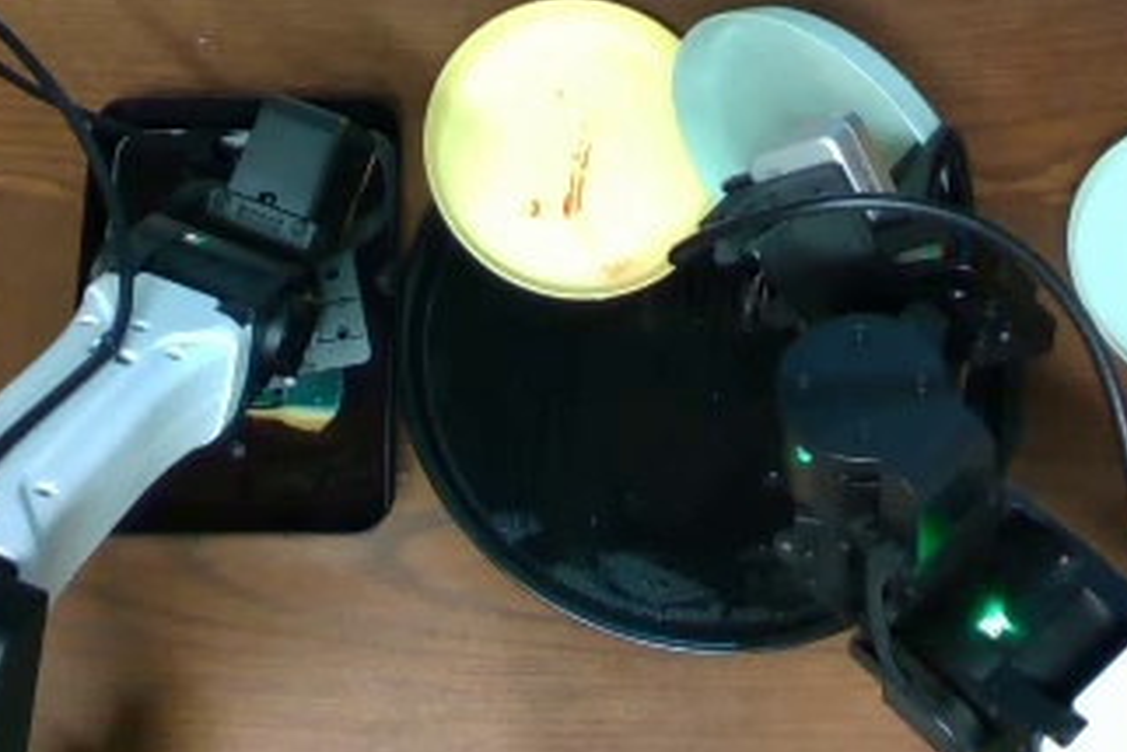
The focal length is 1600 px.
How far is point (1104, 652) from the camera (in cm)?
53.3
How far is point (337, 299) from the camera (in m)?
0.812
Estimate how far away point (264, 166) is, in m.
0.690
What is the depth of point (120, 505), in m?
0.558
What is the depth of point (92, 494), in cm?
52.3
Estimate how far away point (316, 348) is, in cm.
81.2
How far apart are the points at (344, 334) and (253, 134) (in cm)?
15.3
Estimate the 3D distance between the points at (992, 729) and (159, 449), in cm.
30.8
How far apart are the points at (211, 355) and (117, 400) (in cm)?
5.3
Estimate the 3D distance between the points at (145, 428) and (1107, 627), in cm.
33.4
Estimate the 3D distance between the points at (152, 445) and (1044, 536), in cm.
31.8
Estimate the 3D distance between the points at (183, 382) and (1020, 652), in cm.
30.4
